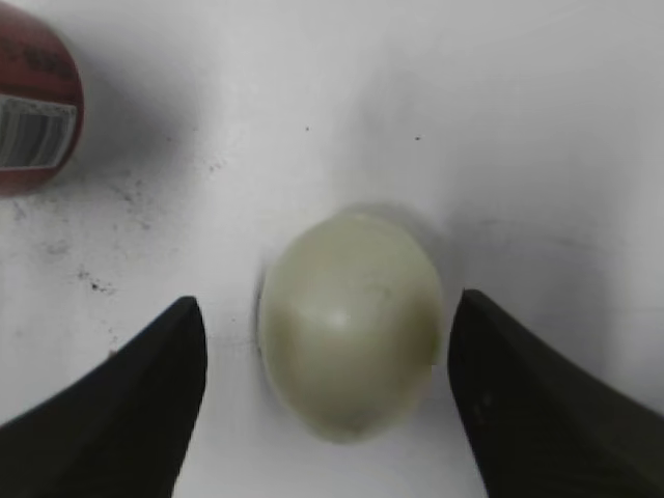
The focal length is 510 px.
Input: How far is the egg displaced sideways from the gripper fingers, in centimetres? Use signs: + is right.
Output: 0.5
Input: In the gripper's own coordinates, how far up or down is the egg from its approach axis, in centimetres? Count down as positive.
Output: -0.5
